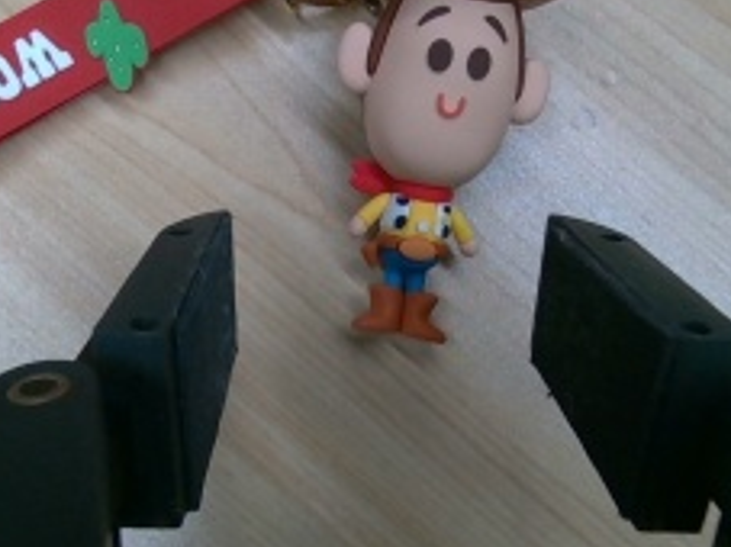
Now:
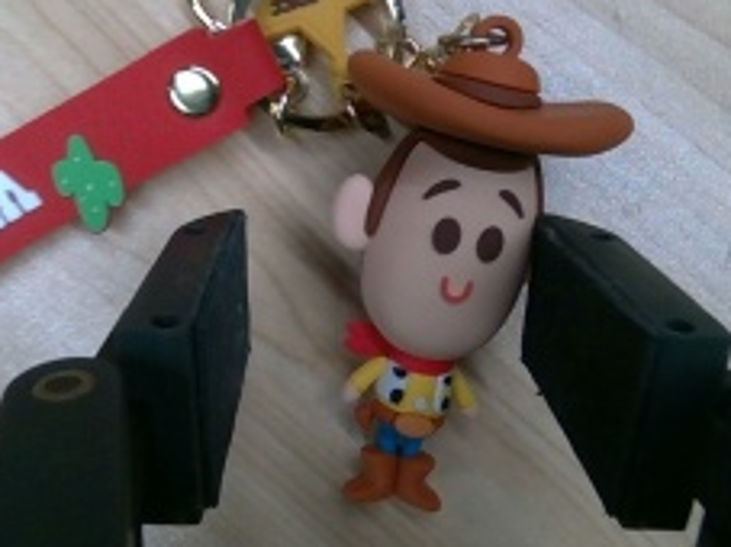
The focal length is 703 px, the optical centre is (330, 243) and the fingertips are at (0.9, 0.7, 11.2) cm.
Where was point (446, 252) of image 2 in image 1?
[439, 70]
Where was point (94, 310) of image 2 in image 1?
[122, 176]
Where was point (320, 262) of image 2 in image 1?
[326, 127]
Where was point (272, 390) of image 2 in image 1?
[282, 244]
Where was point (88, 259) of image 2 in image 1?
[115, 127]
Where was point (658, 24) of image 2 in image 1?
out of view
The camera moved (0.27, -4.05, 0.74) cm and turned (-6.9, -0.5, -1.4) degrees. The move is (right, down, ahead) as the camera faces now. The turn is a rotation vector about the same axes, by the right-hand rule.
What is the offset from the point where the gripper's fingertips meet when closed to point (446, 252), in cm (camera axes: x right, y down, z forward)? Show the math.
In image 1: (439, 70)
Lens distortion: small
Without the rotation = (439, 70) rotated by (6.9, 0.5, 1.4) degrees = (455, -20)
Parallax in y = -20 - 252 = -272 px
Pixels from centre = -20 - 243 = -263 px
Depth = (focal length * move down - pixels from centre * move ahead) / parallax = (703 * (-4.05) - (-263) * 0.74) / (-272) = (-2847.15 - (-194.62)) / (-272) = -2652.53 / (-272) = 9.8 cm
Right of the camera = (x - centre x) * depth / focal length = (446 - 330) * 9.8 / 703 = 1.6 cm
Down from the camera = (y - centre y) * depth / focal length = (252 - 243) * 9.8 / 703 = 0.1 cm
From the fingertips = (right, down, depth) - fingertips = (1.6, 0.1, 9.8) - (0.9, 0.7, 11.2) = (0.7, -0.6, -1.4) cm
Would closing now pinch that exact spot? yes
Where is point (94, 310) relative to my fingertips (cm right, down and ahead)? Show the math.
In image 1: (122, 176)
Lens distortion: small
Without the rotation = (122, 176) rotated by (6.9, 0.5, 1.4) degrees = (127, 84)
Parallax in y = 84 - 310 = -226 px
Pixels from centre = 84 - 243 = -159 px
Depth = (focal length * move down - pixels from centre * move ahead) / parallax = (703 * (-4.05) - (-159) * 0.74) / (-226) = (-2847.15 - (-117.66)) / (-226) = -2729.49 / (-226) = 12.1 cm
Right of the camera = (x - centre x) * depth / focal length = (94 - 330) * 12.1 / 703 = -4.1 cm
Down from the camera = (y - centre y) * depth / focal length = (310 - 243) * 12.1 / 703 = 1.2 cm
From the fingertips = (right, down, depth) - fingertips = (-4.1, 1.2, 12.1) - (0.9, 0.7, 11.2) = (-5.0, 0.5, 0.9) cm
Would closing now pinch that exact spot? maybe
